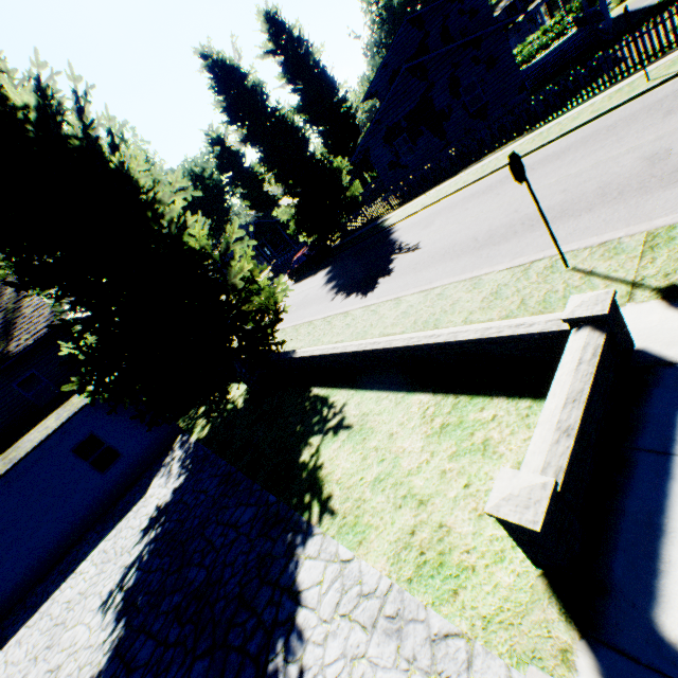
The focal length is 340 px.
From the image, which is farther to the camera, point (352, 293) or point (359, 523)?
point (352, 293)

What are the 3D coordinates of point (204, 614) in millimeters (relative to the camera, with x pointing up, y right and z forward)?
(-4439, -2156, 5453)

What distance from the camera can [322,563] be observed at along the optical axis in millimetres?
4773

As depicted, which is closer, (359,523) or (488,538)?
(488,538)

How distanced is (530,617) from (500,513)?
1.04 meters

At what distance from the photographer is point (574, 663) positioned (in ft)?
8.30

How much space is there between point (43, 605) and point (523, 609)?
13.4 metres

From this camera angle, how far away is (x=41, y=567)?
11992 millimetres

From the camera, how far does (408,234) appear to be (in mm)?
16000

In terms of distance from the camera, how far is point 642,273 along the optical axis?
196 inches

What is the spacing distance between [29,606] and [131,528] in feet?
14.3

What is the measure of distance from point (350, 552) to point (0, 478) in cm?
1372

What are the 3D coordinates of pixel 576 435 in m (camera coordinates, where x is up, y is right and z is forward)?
(-0.89, 2.19, 3.12)

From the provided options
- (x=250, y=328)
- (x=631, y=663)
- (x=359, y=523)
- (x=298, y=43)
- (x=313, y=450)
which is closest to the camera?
(x=631, y=663)

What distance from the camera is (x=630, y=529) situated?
2.90m

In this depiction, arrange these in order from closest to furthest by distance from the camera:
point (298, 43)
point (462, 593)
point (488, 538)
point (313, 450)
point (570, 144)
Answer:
point (462, 593), point (488, 538), point (313, 450), point (570, 144), point (298, 43)

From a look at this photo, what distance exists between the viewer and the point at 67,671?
666cm

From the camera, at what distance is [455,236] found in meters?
11.7

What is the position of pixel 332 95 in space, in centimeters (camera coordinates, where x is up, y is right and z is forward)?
(3326, -94, 4638)

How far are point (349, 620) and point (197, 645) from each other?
283 cm

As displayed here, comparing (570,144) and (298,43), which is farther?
(298,43)

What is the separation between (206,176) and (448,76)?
3663 centimetres

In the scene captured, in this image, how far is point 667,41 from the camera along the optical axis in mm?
11938
